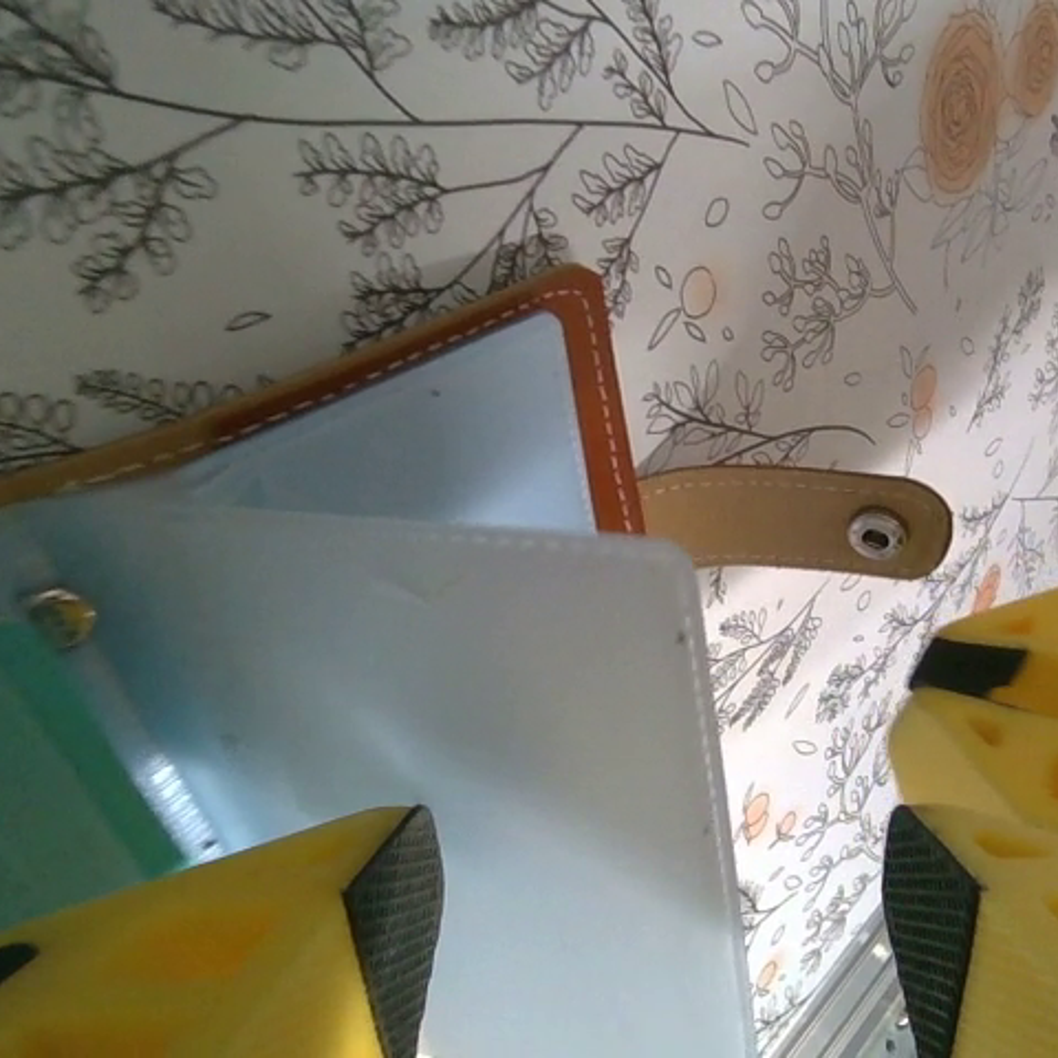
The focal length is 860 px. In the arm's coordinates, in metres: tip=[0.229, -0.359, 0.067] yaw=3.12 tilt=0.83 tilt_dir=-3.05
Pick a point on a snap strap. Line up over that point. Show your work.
Snap strap: at (794, 519)
Spot straight below the gripper: (404, 681)
Offset right in the picture ≈ 0.060 m
Offset up in the picture ≈ 0.015 m
Picture right, in the arm's axes = (cos(yaw), sin(yaw)) = (cos(3.12), sin(3.12)) = (-1.000, 0.022)
Picture up, in the arm's axes = (-sin(yaw), cos(yaw)) = (-0.022, -1.000)
Move = offset right · picture right + offset up · picture up = 0.060 · (-1.000, 0.022) + 0.015 · (-0.022, -1.000) = (-0.060, -0.014) m
Target = tip + move = (0.229, -0.359) + (-0.060, -0.014) = (0.169, -0.373) m
Length of the move = √((-0.060)² + (-0.014)²) = 0.062 m
Lined up already (within 0.02 m)? 0.062 ≥ 0.02, so no
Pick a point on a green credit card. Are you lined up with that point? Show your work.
Green credit card: at (1, 763)
Spot straight below the gripper: (404, 681)
Offset right in the picture ≈ -0.048 m
Offset up in the picture ≈ 0.016 m (measured parallel to the ground, though from here the point appears below the landing spot)
Picture right, in the arm's axes = (cos(yaw), sin(yaw)) = (cos(3.12), sin(3.12)) = (-1.000, 0.022)
Picture up, in the arm's axes = (-sin(yaw), cos(yaw)) = (-0.022, -1.000)
Move = offset right · picture right + offset up · picture up = -0.048 · (-1.000, 0.022) + 0.016 · (-0.022, -1.000) = (0.048, -0.017) m
Target = tip + move = (0.229, -0.359) + (0.048, -0.017) = (0.277, -0.376) m
Length of the move = √(0.048² + (-0.017)²) = 0.051 m
Lined up (within 0.02 m)? 0.051 ≥ 0.02, so no
